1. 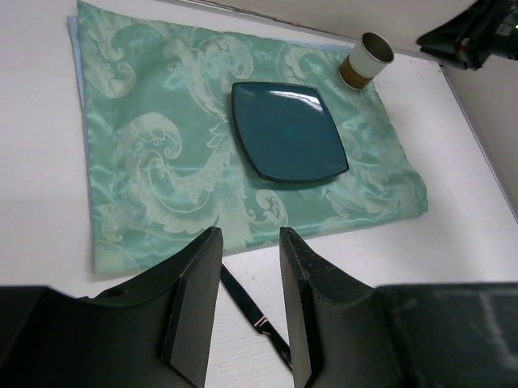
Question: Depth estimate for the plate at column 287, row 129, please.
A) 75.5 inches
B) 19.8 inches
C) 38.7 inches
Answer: B) 19.8 inches

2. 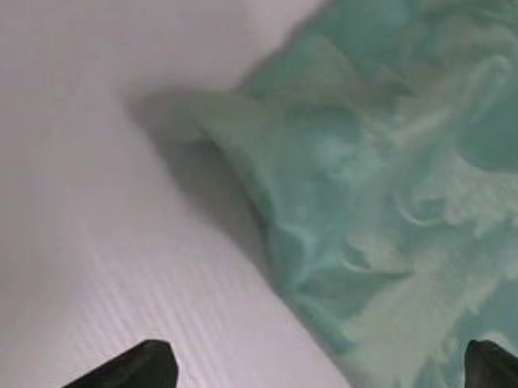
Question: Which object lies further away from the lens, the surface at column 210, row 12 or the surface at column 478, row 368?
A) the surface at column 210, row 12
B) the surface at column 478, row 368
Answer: A) the surface at column 210, row 12

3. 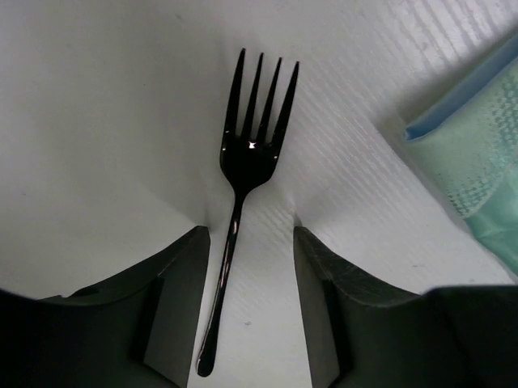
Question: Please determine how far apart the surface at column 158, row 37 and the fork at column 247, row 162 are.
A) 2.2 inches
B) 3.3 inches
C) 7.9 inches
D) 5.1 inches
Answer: A) 2.2 inches

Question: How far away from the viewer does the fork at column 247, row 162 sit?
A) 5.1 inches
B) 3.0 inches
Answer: A) 5.1 inches

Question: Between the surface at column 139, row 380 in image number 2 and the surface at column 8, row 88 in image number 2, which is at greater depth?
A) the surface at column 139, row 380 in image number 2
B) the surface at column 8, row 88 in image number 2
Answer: B) the surface at column 8, row 88 in image number 2

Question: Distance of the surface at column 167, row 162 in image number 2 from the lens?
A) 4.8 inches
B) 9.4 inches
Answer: B) 9.4 inches

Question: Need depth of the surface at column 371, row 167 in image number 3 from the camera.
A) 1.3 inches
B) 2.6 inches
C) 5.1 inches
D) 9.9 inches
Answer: C) 5.1 inches

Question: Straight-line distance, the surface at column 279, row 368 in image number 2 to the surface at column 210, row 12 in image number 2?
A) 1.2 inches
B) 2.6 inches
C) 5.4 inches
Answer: C) 5.4 inches

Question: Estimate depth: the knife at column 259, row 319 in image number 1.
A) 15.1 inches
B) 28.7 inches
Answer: A) 15.1 inches

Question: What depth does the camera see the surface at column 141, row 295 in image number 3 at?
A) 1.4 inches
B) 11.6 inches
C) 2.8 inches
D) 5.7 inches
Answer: C) 2.8 inches

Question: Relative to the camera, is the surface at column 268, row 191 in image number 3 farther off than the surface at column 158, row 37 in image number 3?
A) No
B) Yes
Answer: B) Yes

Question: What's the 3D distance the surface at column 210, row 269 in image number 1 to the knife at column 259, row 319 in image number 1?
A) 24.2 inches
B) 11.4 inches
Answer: B) 11.4 inches

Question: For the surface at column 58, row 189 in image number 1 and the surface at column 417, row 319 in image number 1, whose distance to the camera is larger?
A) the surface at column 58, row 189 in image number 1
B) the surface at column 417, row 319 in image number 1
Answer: A) the surface at column 58, row 189 in image number 1

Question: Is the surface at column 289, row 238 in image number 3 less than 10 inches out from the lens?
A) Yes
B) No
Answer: A) Yes

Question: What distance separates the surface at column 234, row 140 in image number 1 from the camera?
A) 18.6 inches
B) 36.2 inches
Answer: A) 18.6 inches

